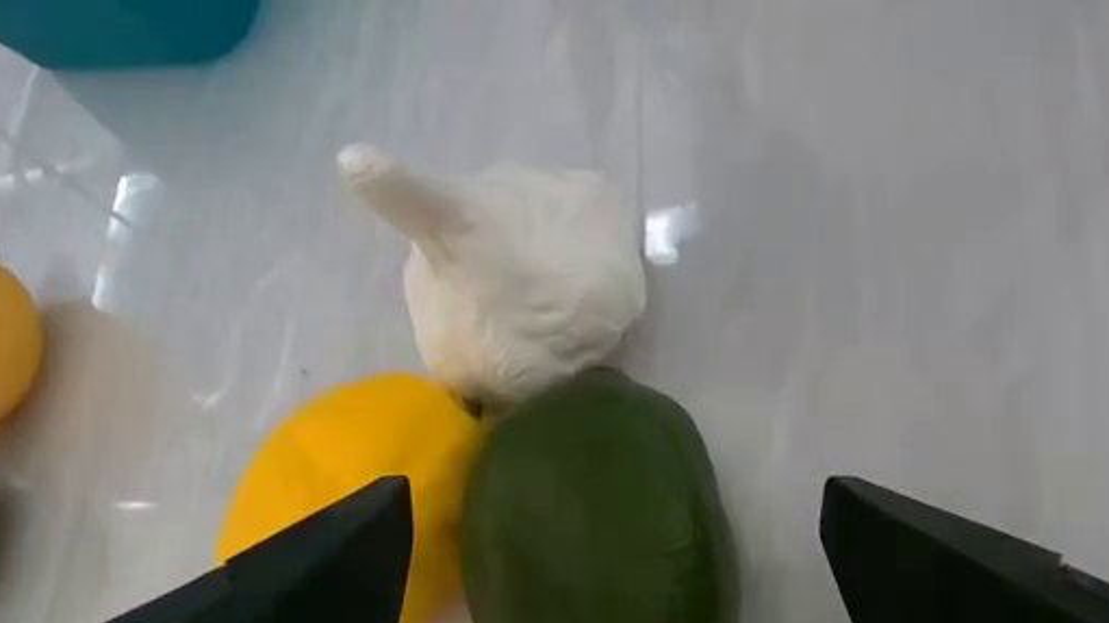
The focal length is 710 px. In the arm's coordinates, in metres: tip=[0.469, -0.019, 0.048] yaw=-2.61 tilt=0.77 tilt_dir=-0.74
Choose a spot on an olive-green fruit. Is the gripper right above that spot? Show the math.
Olive-green fruit: pixel (600, 569)
Spot straight below the gripper: (624, 524)
Gap right in the picture ≈ -0.004 m
Gap up in the picture ≈ -0.007 m
Picture right, in the arm's axes = (cos(yaw), sin(yaw)) = (cos(-2.61), sin(-2.61)) = (-0.862, -0.507)
Picture up, in the arm's axes = (-sin(yaw), cos(yaw)) = (0.507, -0.862)
Move = gap right · picture right + gap up · picture up = -0.004 · (-0.862, -0.507) + (-0.007) · (0.507, -0.862) = (0.000, 0.008) m
New position = tip + move = (0.469, -0.019) + (0.000, 0.008) = (0.469, -0.011) m
Distance to move = √(0.000² + 0.008²) = 0.008 m
Lined up (within 0.02 m)? 0.008 < 0.02, so yes
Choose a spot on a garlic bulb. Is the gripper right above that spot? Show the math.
Garlic bulb: pixel (515, 274)
Spot straight below the gripper: (624, 524)
Gap right in the picture ≈ -0.021 m
Gap up in the picture ≈ 0.052 m
Picture right, in the arm's axes = (cos(yaw), sin(yaw)) = (cos(-2.61), sin(-2.61)) = (-0.862, -0.507)
Picture up, in the arm's axes = (-sin(yaw), cos(yaw)) = (0.507, -0.862)
Move = gap right · picture right + gap up · picture up = -0.021 · (-0.862, -0.507) + 0.052 · (0.507, -0.862) = (0.044, -0.034) m
New position = tip + move = (0.469, -0.019) + (0.044, -0.034) = (0.513, -0.053) m
Distance to move = √(0.044² + (-0.034)²) = 0.056 m
Lined up (within 0.02 m)? 0.056 ≥ 0.02, so no
